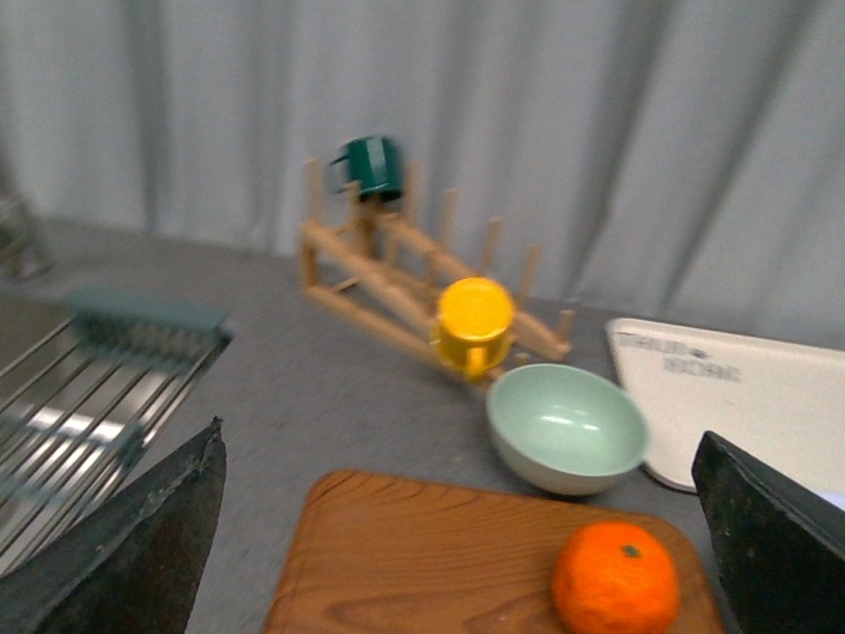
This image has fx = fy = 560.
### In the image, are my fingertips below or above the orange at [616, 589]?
above

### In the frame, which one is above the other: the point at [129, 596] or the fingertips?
the fingertips

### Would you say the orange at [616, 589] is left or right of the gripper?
right

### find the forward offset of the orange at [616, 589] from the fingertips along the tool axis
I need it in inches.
around 5.3 inches

